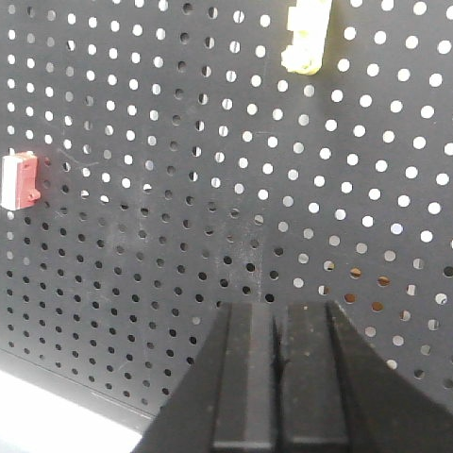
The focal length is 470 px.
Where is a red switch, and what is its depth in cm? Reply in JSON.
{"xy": [19, 180], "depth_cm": 32.3}
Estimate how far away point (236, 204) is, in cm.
29.1
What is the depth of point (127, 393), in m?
0.361
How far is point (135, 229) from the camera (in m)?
0.320
